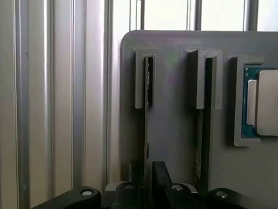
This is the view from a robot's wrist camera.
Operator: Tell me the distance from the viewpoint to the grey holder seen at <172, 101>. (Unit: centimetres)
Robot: 17.5 centimetres.
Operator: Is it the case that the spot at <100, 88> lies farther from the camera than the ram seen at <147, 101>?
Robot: yes
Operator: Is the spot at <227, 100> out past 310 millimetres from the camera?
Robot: no
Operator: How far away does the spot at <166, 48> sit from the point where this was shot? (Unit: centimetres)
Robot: It's 17.2 centimetres away.
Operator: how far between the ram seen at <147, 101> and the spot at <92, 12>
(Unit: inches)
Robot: Just about 3.0 inches.
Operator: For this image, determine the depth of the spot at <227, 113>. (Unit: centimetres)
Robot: Maybe 17.7 centimetres.
